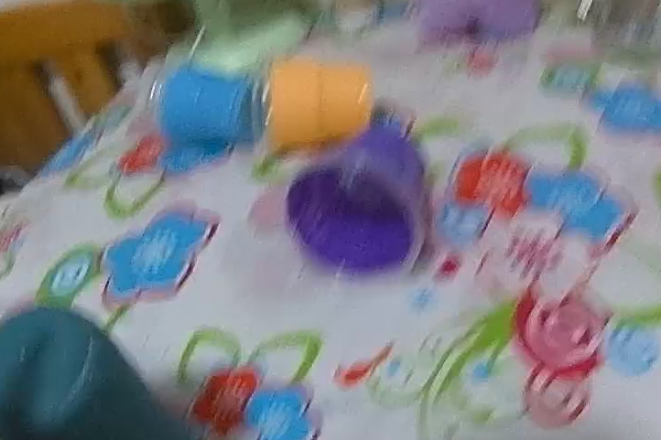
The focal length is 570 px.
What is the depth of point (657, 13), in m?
0.373
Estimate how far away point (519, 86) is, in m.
0.417
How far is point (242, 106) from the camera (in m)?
0.408
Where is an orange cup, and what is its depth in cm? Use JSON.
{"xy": [314, 101], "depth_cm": 37.0}
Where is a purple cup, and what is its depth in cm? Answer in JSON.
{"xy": [360, 208], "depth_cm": 32.9}
